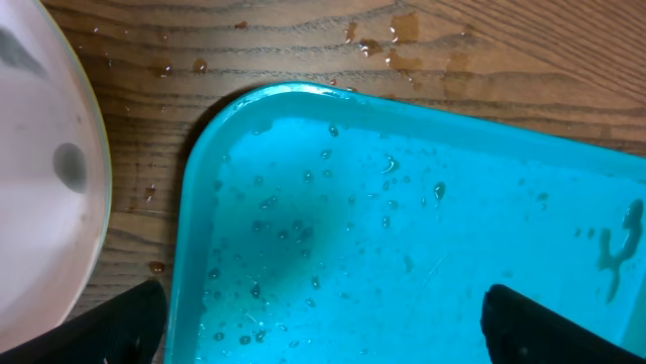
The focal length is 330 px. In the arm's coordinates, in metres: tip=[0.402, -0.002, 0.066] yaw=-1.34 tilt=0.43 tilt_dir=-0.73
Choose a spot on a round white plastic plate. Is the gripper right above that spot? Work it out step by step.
Round white plastic plate: at (29, 233)
Where the gripper would land: (271, 223)
Error right in the picture: about -0.094 m
Error up in the picture: about 0.009 m (measured in the arm's xy plane; from this camera angle, the point appears below the landing spot)
Picture right, in the arm's axes = (cos(yaw), sin(yaw)) = (cos(-1.34), sin(-1.34)) = (0.229, -0.973)
Picture up, in the arm's axes = (-sin(yaw), cos(yaw)) = (0.973, 0.229)
Move = error right * picture right + error up * picture up = -0.094 * (0.229, -0.973) + 0.009 * (0.973, 0.229) = (-0.013, 0.094) m
Target = tip + move = (0.402, -0.002) + (-0.013, 0.094) = (0.389, 0.092) m
Distance to move = sqrt((-0.013)^2 + 0.094^2) = 0.095 m
Lined up (within 0.02 m)? 0.095 >= 0.02, so no
